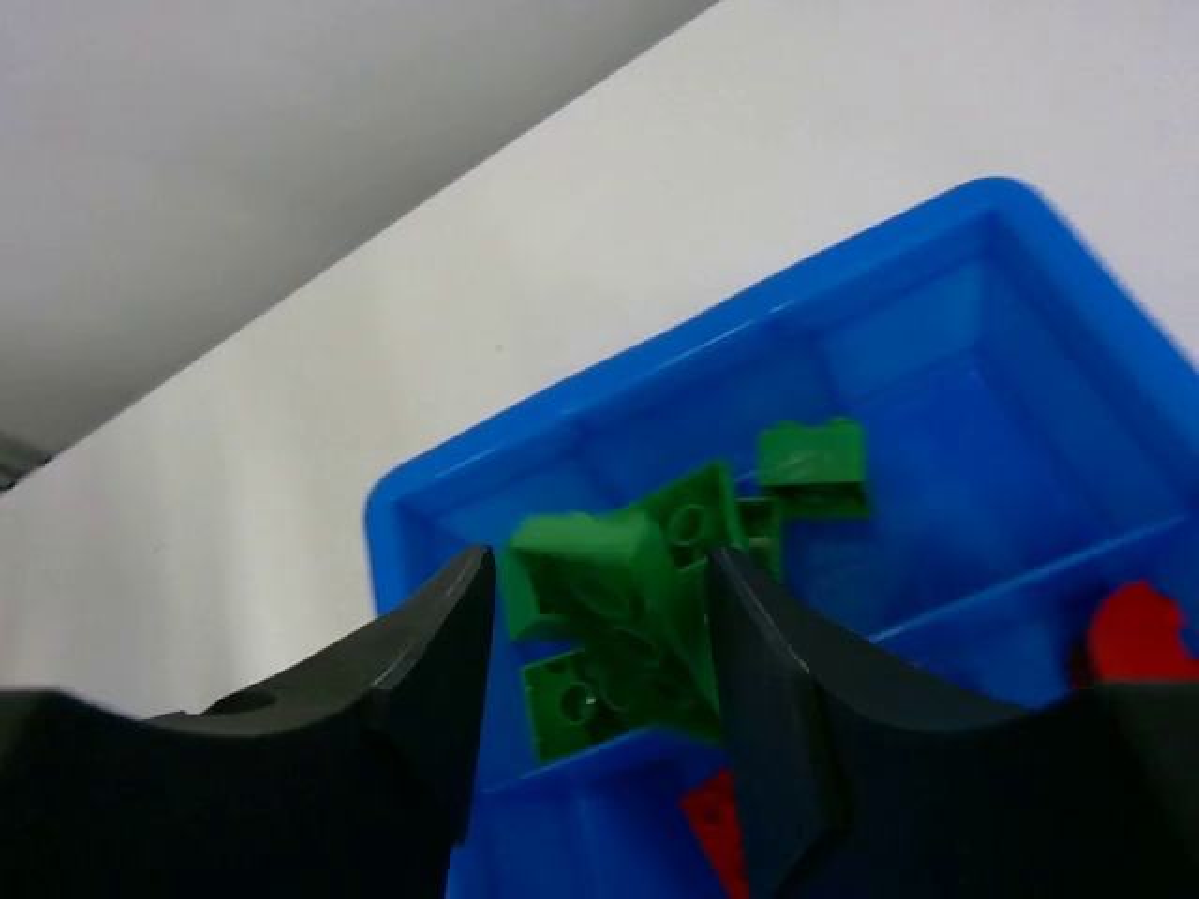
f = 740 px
**Question:** If the photo were rotated 180 degrees, which side of the green brick at (x=810, y=467) would the small red plastic brick at (x=1134, y=637) be on, right or left?
**Answer:** Left

**Question:** If the goal is to get the blue tray at (x=1025, y=407) farther from the photo's vertical midline, should I tap its right or left side?
**Answer:** Left

**Question:** Filling the blank in 'the green brick at (x=810, y=467) is to the ___ of the small red plastic brick at (x=1134, y=637)', which word makes it false, left or right?
**Answer:** Right

**Question:** If the photo is trimmed a little at a time from the bottom, which of the green brick at (x=810, y=467) or the small red plastic brick at (x=1134, y=637) gets cut off first?
**Answer:** The small red plastic brick

**Question:** If the picture loses rows of pixels from its top, does the green brick at (x=810, y=467) outlast the small red plastic brick at (x=1134, y=637)?
**Answer:** No

